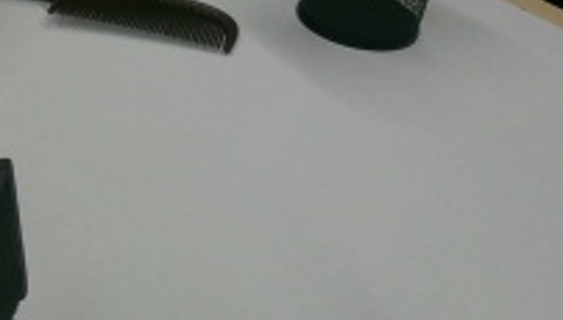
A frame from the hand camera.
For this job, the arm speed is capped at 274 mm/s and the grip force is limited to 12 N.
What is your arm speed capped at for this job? 274 mm/s
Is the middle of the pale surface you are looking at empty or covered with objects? Empty
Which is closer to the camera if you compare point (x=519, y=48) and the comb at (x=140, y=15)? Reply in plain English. The nearer one is the comb at (x=140, y=15).
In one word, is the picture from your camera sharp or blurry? Blurry
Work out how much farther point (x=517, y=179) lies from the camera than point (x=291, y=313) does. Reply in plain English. Point (x=517, y=179) is 8.3 centimeters farther back.
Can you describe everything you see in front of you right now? I'm looking at a mostly bare, pale white-grey surface. Near the top there is a dark comb and, to its right, the dark rounded bottom of an object that is cut off by the frame. A dark shape, possibly part of my gripper, shows at the left edge.
